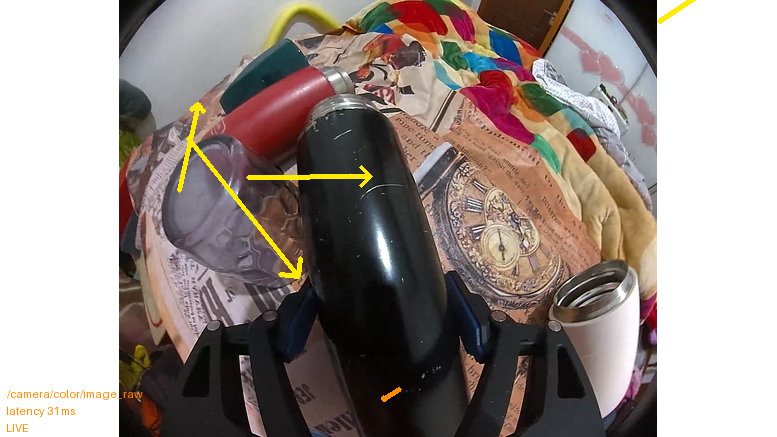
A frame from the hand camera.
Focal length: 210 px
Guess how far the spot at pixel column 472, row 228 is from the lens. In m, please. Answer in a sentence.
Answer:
The depth of the spot at pixel column 472, row 228 is 0.141 meters.
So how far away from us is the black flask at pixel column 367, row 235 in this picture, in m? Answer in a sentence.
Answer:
Relative to the camera, the black flask at pixel column 367, row 235 sits at a depth of 0.081 meters.
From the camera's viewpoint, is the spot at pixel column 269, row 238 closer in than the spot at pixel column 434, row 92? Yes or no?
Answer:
Yes.
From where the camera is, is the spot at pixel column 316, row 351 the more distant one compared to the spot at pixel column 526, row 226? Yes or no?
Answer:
No.
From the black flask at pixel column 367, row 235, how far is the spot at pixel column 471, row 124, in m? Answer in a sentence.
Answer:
The actual distance between the black flask at pixel column 367, row 235 and the spot at pixel column 471, row 124 is close to 0.303 meters.
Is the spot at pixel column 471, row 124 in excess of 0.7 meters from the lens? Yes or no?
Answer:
No.
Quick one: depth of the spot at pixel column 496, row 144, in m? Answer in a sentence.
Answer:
The distance between the lens and the spot at pixel column 496, row 144 is 0.265 meters.
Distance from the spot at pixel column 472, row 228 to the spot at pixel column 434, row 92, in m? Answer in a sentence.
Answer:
The straight-line distance between the spot at pixel column 434, row 92 and the spot at pixel column 472, row 228 is 0.275 meters.
